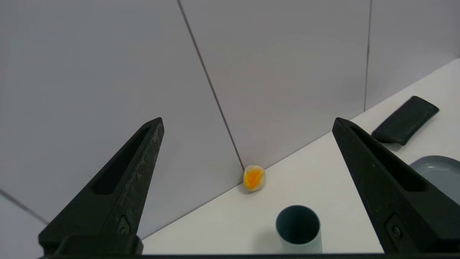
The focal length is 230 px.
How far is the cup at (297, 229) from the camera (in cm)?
38.7
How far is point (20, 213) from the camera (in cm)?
41.8
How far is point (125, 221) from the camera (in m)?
0.076
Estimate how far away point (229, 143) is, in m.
0.552
